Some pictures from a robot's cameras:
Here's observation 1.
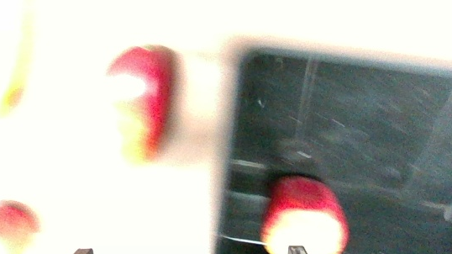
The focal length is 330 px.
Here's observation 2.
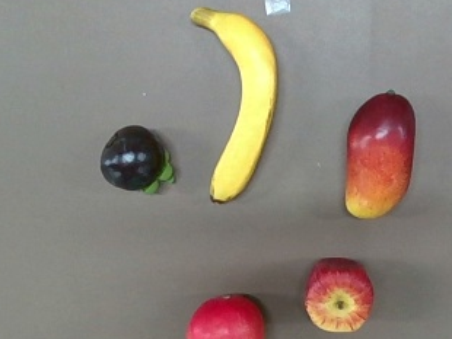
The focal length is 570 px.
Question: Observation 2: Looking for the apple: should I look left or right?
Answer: right

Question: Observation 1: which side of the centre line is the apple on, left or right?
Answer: left

